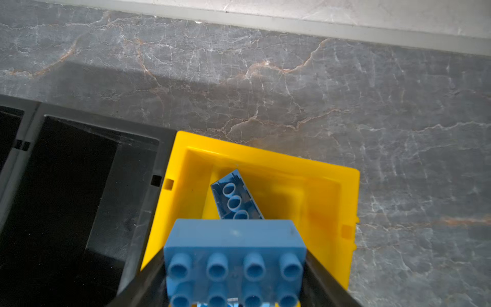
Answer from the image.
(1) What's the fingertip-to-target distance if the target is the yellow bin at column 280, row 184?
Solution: About 3.8 inches straight-line.
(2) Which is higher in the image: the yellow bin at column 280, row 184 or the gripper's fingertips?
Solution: The yellow bin at column 280, row 184 is higher in the image.
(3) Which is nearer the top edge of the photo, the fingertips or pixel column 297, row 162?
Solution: Pixel column 297, row 162 is closer to the top edge than the fingertips.
